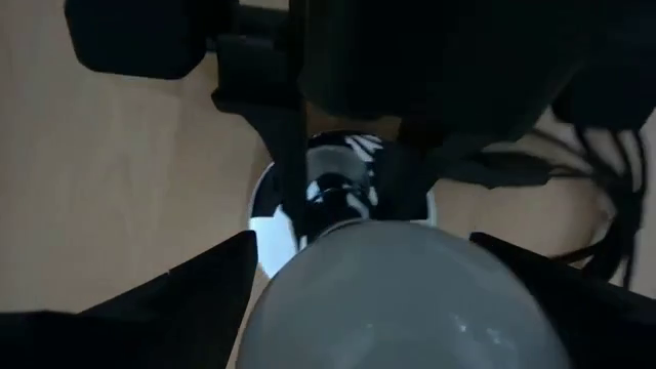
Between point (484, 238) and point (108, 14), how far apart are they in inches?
5.00

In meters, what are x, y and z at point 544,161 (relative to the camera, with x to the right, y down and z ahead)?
(0.116, -0.013, 0.179)

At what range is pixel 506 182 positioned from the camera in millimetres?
175

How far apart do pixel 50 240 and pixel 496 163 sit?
24.9 centimetres

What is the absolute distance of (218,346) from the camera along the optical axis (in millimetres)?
81

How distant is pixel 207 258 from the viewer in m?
0.083

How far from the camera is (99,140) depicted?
180mm

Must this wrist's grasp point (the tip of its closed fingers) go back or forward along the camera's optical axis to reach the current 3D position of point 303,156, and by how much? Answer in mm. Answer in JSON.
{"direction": "forward", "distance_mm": 27}

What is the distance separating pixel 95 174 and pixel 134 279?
0.209ft

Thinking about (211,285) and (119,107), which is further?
(119,107)

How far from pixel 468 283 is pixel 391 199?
0.101 meters

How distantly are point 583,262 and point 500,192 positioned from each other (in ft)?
0.236

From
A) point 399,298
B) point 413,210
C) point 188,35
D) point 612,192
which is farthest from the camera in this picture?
point 612,192

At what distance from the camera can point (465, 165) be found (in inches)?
6.64

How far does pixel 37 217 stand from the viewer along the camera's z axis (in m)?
0.185

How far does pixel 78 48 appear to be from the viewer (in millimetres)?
97

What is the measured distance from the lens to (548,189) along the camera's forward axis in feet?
0.636

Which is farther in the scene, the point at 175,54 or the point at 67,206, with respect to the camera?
the point at 67,206

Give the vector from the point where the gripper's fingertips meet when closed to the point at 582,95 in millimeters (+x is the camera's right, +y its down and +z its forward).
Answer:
(75, -49, 2)

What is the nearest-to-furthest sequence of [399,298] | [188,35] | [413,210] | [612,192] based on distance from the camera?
1. [399,298]
2. [188,35]
3. [413,210]
4. [612,192]

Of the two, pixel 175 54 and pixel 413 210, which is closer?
pixel 175 54

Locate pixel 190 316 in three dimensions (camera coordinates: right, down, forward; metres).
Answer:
(-0.029, 0.027, 0.068)

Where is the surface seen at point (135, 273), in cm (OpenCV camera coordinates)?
(-11.3, 5.1, 19.3)

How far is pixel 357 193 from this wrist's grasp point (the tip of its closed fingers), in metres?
0.064

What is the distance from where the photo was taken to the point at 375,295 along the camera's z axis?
62mm

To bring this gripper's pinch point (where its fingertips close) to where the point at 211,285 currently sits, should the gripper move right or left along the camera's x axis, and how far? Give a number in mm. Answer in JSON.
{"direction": "left", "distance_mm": 38}

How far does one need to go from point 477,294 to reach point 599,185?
0.184 m
